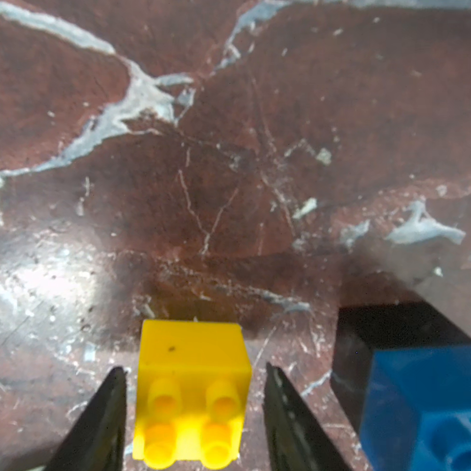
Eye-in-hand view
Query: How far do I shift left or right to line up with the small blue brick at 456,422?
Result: 0.060 m to the right to line up with the small blue brick at 456,422.
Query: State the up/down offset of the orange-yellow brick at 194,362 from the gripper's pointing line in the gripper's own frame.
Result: I'd say 0.014 m up.
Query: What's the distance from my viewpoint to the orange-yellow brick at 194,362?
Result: It's 0.085 m away.
